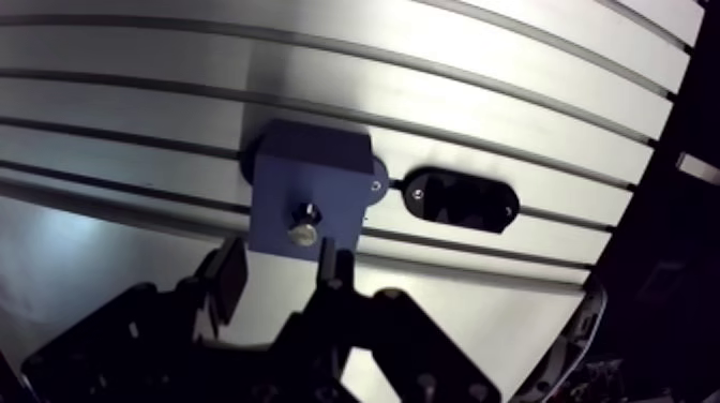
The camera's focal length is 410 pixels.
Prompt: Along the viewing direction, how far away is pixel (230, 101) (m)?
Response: approximately 0.295 m

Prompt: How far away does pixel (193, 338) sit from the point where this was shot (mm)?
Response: approximately 101 mm

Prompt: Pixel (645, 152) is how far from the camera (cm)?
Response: approximately 31.5 cm

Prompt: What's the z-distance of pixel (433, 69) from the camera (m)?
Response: approximately 0.292 m

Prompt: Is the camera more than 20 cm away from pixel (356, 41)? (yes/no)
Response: yes

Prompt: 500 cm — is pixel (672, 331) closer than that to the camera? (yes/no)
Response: yes

